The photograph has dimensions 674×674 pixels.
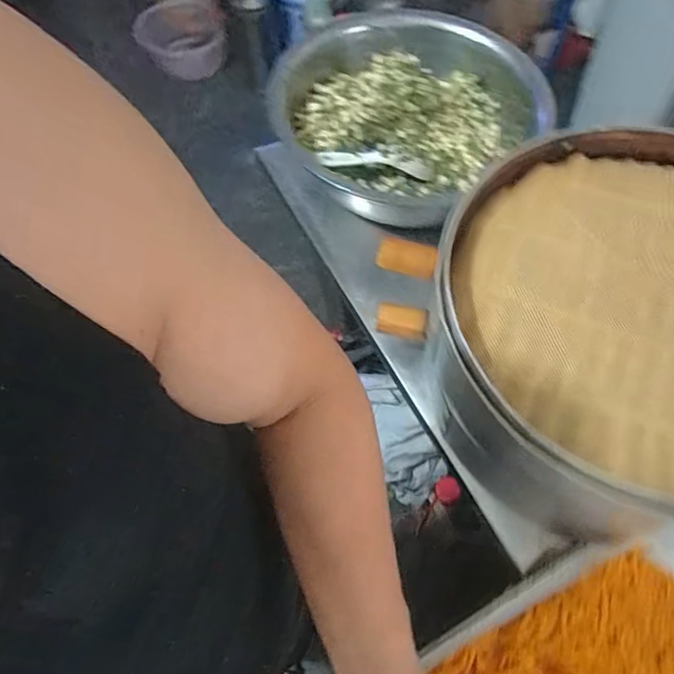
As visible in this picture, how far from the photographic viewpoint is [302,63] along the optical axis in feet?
3.06

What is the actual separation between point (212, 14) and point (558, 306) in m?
2.13

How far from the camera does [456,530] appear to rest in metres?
1.11

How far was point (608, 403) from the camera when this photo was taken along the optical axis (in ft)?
1.56

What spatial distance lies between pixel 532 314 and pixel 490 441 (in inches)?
5.97

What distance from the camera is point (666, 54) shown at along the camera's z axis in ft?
5.57

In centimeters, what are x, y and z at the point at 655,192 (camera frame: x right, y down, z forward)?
(40.3, -17.8, 60.8)

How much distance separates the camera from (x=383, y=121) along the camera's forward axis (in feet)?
2.87

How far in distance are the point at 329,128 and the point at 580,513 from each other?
2.185 feet

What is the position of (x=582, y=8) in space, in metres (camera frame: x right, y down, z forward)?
(0.914, -1.171, 1.911)

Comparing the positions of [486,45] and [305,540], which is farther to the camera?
[486,45]

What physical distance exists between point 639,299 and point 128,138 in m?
0.52

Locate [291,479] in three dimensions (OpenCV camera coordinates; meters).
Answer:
(-0.029, 0.101, 0.340)

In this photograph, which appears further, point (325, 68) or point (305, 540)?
point (325, 68)

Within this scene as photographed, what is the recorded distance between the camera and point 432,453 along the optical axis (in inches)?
39.26

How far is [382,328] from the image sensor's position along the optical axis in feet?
2.19

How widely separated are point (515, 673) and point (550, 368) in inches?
11.93

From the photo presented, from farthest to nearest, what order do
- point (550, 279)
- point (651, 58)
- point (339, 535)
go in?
1. point (651, 58)
2. point (550, 279)
3. point (339, 535)

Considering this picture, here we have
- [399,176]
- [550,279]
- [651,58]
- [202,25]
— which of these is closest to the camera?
[550,279]

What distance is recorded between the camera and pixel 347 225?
845 millimetres

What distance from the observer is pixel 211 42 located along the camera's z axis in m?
2.25

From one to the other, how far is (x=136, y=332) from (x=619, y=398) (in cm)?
46.1

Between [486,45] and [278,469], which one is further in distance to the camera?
[486,45]
